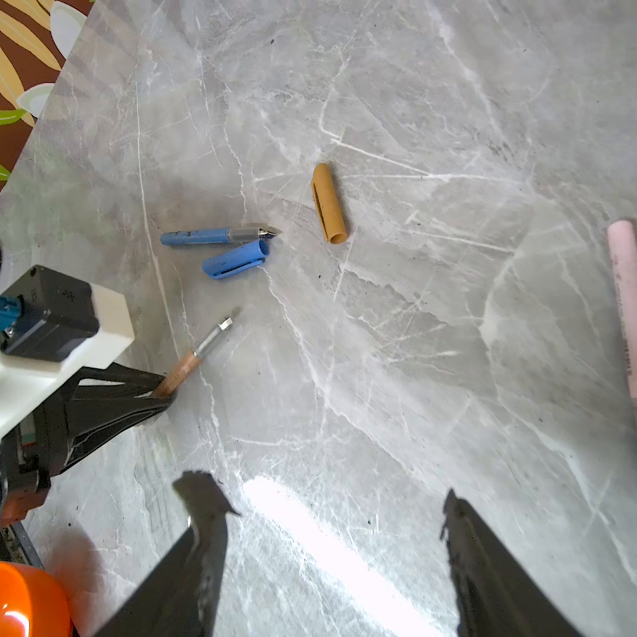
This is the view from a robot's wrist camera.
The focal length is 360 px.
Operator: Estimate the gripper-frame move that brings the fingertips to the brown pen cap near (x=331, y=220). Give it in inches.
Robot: right by 0.1 in, then up by 1.3 in, then forward by 7.2 in
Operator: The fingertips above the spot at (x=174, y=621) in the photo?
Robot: yes
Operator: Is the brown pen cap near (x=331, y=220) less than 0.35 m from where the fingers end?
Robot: yes
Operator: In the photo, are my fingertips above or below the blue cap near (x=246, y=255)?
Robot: below
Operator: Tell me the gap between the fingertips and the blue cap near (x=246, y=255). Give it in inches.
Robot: 8.3 in
